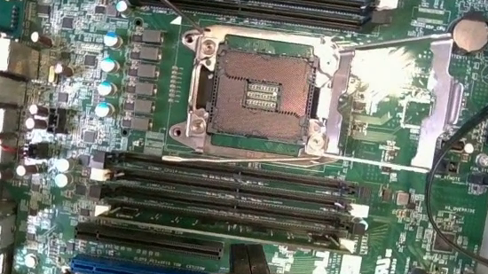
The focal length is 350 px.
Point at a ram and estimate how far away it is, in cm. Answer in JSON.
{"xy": [222, 226], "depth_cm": 21.0}
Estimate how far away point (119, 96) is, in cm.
21.2
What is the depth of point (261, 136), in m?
0.207
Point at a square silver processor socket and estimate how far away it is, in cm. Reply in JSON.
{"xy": [260, 99], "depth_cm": 20.7}
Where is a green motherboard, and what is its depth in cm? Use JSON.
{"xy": [397, 73], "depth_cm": 20.3}
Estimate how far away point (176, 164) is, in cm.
20.7
